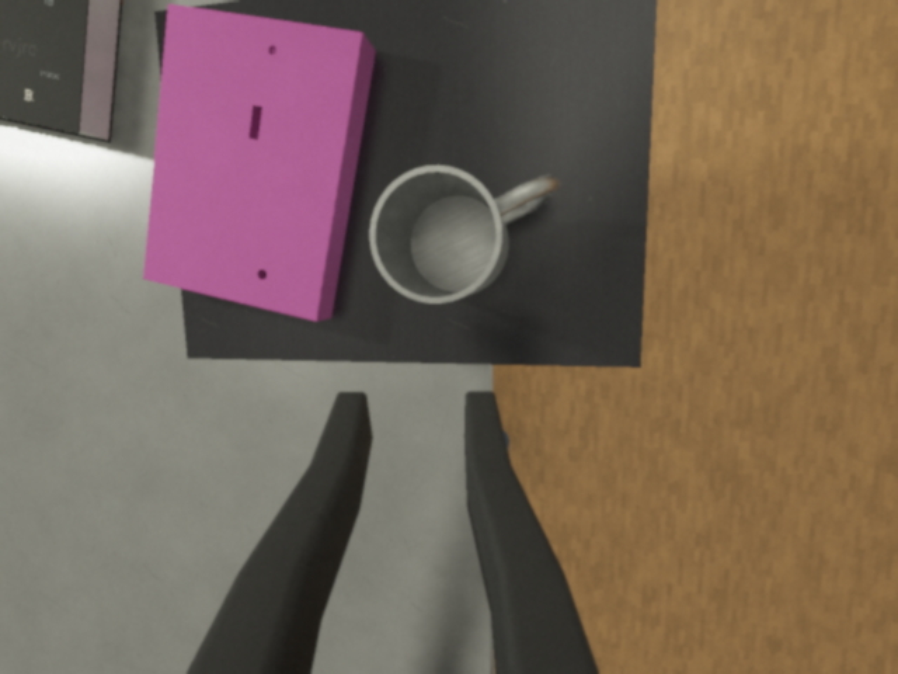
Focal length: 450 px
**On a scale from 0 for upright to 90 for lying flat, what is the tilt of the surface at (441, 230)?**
approx. 90°

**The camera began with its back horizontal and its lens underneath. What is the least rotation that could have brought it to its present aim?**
approx. 13°

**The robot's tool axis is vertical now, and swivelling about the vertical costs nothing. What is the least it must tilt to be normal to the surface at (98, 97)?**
approx. 90°

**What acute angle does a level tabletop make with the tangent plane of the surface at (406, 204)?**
approx. 90°

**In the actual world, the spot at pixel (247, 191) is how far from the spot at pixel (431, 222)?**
approx. 0.13 m

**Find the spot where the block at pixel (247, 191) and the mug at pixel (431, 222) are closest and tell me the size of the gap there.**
approx. 0.05 m

